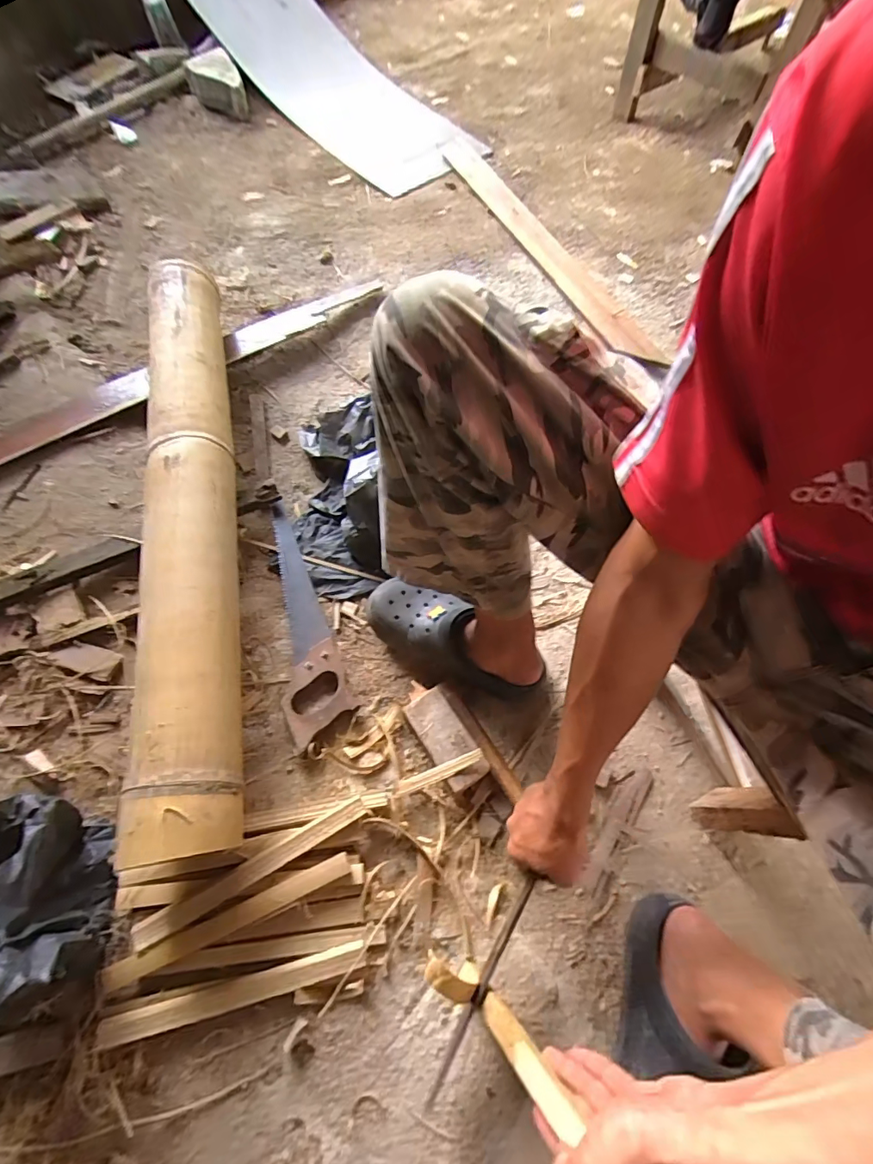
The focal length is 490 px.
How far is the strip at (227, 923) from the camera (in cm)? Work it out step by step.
Endpoints: (106, 985), (349, 863)
Actual span ≈ 29.8 cm
Span in the image = √((349 - 106)² + (985 - 863)²) = 272 px
Depth = focal length × actual span / span in the image = 490 × 29.8 / 272 = 53.7 cm
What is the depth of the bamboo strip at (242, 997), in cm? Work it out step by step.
Endpoints: (95, 1038), (364, 951)
Actual span ≈ 30.1 cm
Span in the image = √((364 - 95)² + (1038 - 951)²) = 283 px
Depth = focal length × actual span / span in the image = 490 × 30.1 / 283 = 52.1 cm
